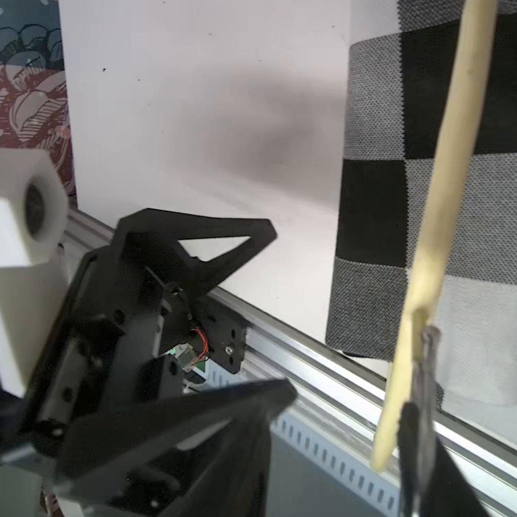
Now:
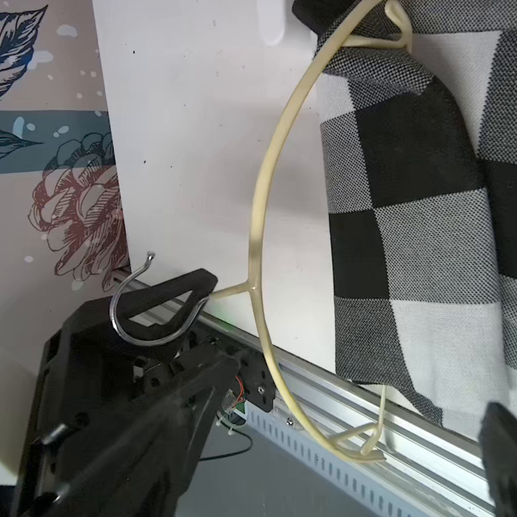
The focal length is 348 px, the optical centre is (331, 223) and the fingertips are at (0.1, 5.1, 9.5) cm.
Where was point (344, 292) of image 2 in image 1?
[349, 254]
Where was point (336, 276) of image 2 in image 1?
[342, 235]
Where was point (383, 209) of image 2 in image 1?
[417, 162]
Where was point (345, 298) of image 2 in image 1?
[349, 260]
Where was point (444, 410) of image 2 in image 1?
[449, 393]
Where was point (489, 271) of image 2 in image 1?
out of view
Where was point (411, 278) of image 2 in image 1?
[437, 247]
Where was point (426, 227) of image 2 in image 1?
[468, 190]
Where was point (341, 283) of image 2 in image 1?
[347, 243]
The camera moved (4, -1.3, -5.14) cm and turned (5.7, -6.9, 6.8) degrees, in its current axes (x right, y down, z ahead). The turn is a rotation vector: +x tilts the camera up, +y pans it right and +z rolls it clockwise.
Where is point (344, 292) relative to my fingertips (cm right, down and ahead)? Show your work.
Same point in image 1: (349, 254)
Lens distortion: small
Without the rotation = (349, 254) rotated by (-5.7, 6.9, -6.8) degrees = (398, 285)
Parallax in x = 398 − 344 = 54 px
Pixels from centre = 398 − 331 = 67 px
Depth = (focal length × move right − pixels from centre × move ahead) / parallax = (348 × 4 − 67 × (-5.14)) / 54 = (1392 − (-344.38)) / 54 = 1736.38 / 54 = 32.2 cm
Right of the camera ≈ 1.2 cm
Down from the camera ≈ 5.9 cm
From the fingertips = (right, down, depth) − fingertips = (1.2, 5.9, 32.2) − (0.1, 5.1, 9.5) = (1.1, 0.8, 22.7) cm
Would the fingertips close on that exact spot? no
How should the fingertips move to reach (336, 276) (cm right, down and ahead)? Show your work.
Same point in image 1: (342, 235)
Lens distortion: small
Without the rotation = (342, 235) rotated by (-5.7, 6.9, -6.8) degrees = (388, 266)
Parallax in x = 388 − 336 = 52 px
Pixels from centre = 388 − 331 = 57 px
Depth = (focal length × move right − pixels from centre × move ahead) / parallax = (348 × 4 − 57 × (-5.14)) / 52 = (1392 − (-292.98)) / 52 = 1684.98 / 52 = 32.4 cm
Right of the camera ≈ 0.5 cm
Down from the camera ≈ 4.6 cm
From the fingertips = (right, down, depth) − fingertips = (0.5, 4.6, 32.4) − (0.1, 5.1, 9.5) = (0.4, -0.5, 22.9) cm
Would the fingertips close on that exact spot? no
